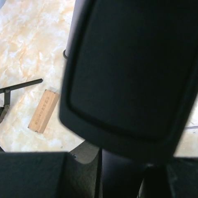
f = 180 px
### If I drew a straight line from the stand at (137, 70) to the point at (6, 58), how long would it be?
41.0 cm

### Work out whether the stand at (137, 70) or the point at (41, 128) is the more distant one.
The point at (41, 128)

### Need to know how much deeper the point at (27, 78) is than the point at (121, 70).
32.3 cm

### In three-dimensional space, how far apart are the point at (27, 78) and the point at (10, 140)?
12.0 cm

